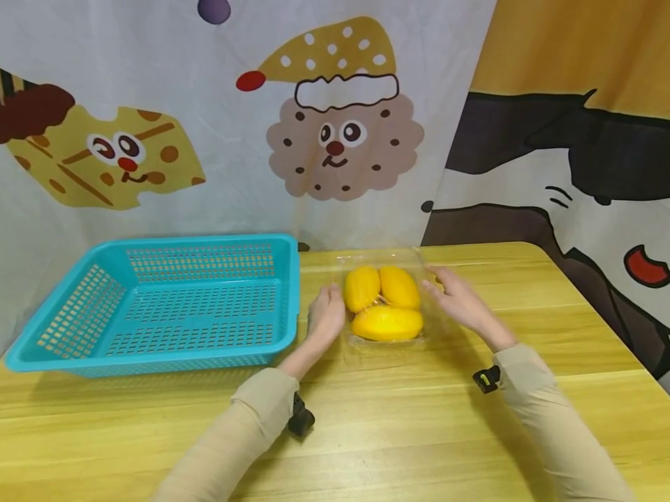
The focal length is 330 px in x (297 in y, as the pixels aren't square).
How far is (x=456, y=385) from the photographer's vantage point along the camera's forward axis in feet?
1.587

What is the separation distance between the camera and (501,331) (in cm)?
40.2

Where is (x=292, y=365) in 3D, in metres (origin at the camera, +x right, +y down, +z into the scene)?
(-0.052, 0.156, 0.406)

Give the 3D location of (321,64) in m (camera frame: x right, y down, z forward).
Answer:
(-0.018, -0.271, 0.430)

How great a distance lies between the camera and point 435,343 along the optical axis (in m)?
0.529

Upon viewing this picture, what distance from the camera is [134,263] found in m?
0.604

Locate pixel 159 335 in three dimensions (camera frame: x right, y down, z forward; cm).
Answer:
(-28.6, 15.3, 54.7)

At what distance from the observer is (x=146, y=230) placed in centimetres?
64.0

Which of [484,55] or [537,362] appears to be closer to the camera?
[537,362]

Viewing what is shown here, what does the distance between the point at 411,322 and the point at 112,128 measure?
1.822ft

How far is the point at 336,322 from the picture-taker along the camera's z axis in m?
0.455

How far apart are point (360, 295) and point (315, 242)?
187 mm

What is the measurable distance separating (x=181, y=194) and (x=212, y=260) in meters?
0.141

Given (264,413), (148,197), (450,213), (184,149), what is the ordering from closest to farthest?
(264,413) → (184,149) → (148,197) → (450,213)

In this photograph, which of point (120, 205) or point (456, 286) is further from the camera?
point (120, 205)

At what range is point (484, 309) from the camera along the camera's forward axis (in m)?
0.422

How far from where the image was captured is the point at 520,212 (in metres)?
0.705

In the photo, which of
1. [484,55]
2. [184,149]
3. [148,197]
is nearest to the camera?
[484,55]

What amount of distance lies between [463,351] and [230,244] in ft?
1.491

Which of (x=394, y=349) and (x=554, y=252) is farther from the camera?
(x=554, y=252)

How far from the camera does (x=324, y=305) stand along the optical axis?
0.484 meters

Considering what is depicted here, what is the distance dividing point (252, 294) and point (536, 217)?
0.640 meters

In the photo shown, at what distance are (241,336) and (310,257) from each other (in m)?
0.235
